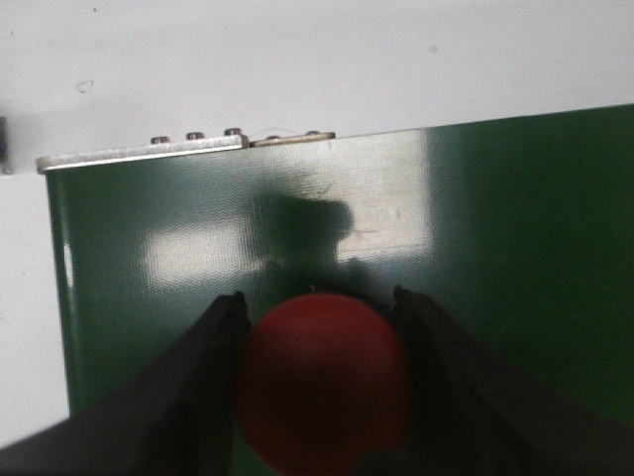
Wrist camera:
Range to the spot at (331, 277)? [centimeters] A rough figure will do.

18

distance camera the spot at (128, 188)
[centimeters] A rough figure will do.

18

From where this photo was taken, how far away is the spot at (528, 282)? [centimeters] A rough figure will do.

18

